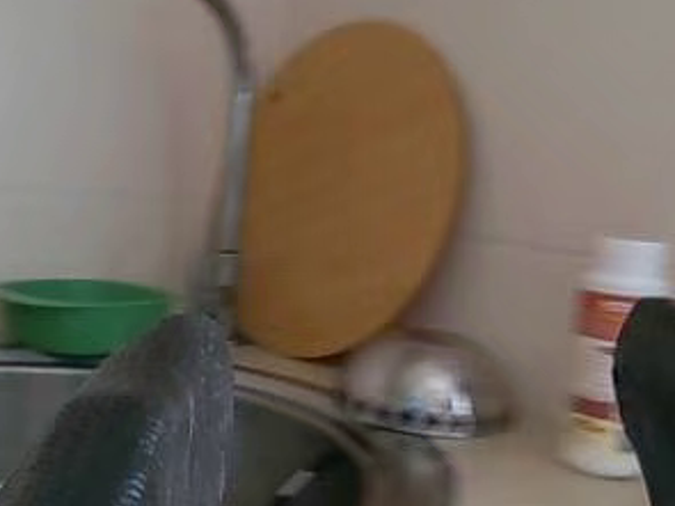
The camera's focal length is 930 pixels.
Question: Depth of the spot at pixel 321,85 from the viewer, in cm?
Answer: 82.8 centimeters

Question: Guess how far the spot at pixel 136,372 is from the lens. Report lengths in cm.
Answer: 7.9 centimeters

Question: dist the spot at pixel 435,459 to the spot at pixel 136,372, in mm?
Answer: 497 millimeters

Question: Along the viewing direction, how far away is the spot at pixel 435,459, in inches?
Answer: 21.9 inches

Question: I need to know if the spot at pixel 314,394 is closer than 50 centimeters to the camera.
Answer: no

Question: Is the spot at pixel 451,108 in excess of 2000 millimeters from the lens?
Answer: no

